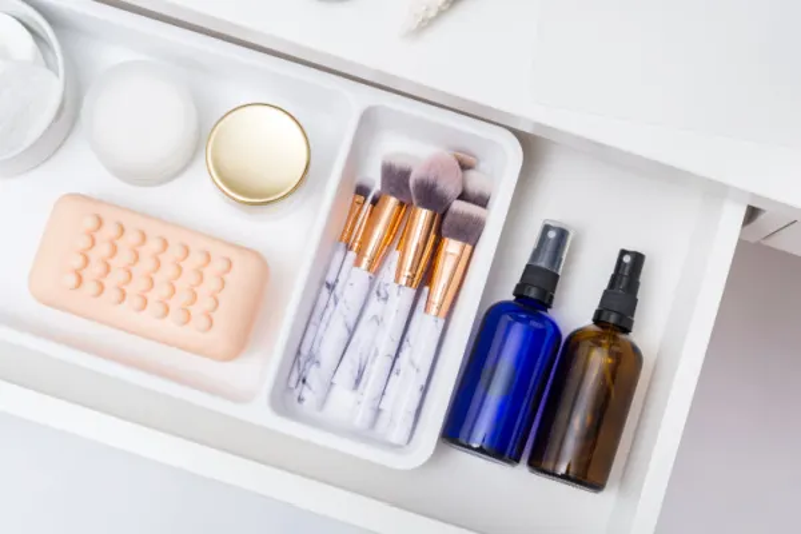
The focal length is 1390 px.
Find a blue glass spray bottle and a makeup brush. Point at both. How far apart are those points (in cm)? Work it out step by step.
Blue glass spray bottle: at (510, 359), depth ≈ 78.6 cm
Makeup brush: at (407, 275), depth ≈ 80.4 cm
Gap in the image plane ≈ 7.5 cm
Depth gap = 80.4 − 78.6 = 1.8 cm
Distance = √(gap in the image plane² + depth gap²) = √(7.5² + 1.8²) = 7.7 cm
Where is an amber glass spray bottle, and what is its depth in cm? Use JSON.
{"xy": [593, 389], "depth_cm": 78.2}
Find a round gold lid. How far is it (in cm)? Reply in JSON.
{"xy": [258, 154], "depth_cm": 81.7}
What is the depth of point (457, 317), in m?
0.799
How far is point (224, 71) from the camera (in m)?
0.820
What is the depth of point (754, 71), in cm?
73.1
